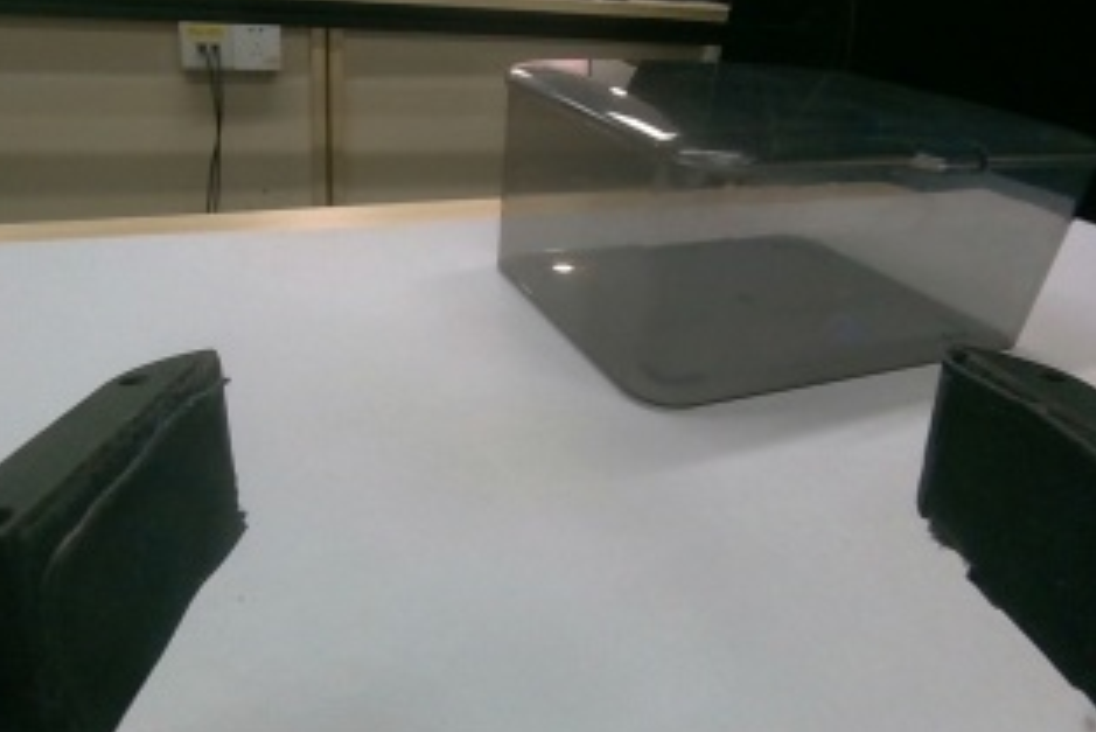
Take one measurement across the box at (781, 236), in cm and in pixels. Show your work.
Real size ≈ 25.4 cm
Edge pixels: (503, 229), (1059, 243)
Size in the image = sqrt((1059 - 503)^2 + (243 - 229)^2) = 556 px
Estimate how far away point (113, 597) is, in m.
0.068
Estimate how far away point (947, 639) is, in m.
0.206
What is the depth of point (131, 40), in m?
1.273
